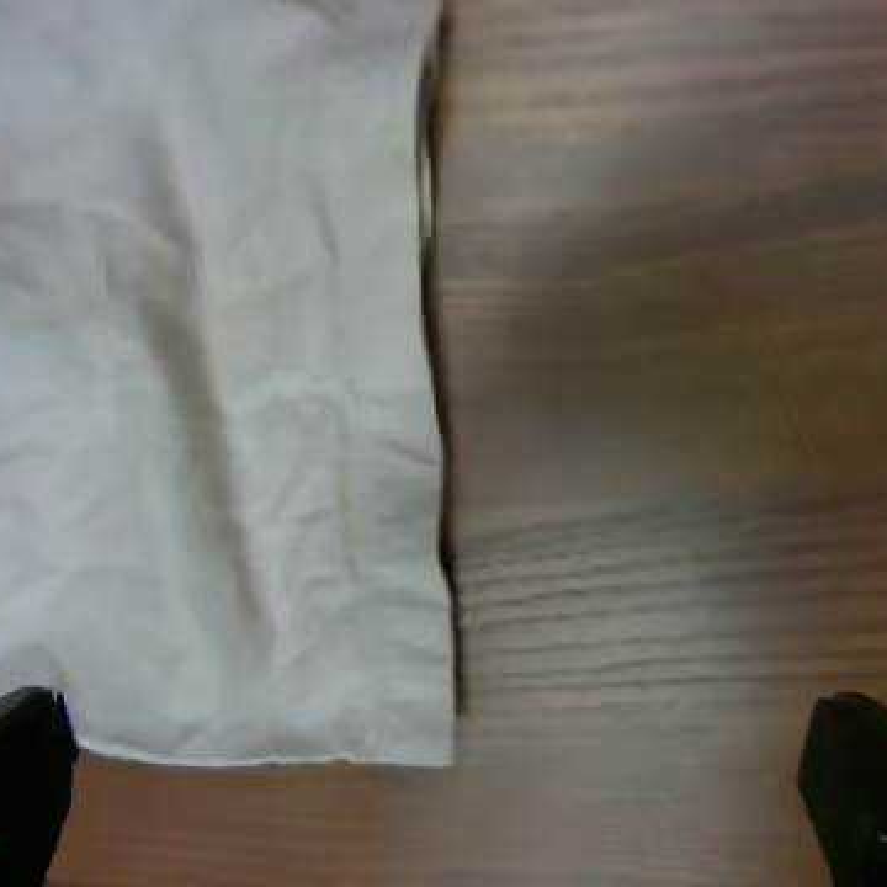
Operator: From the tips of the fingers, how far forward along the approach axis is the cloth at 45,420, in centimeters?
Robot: approx. 19.7 cm
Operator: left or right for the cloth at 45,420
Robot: left
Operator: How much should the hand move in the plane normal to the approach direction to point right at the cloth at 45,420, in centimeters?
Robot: 14.5 cm to the left, 4.4 cm down
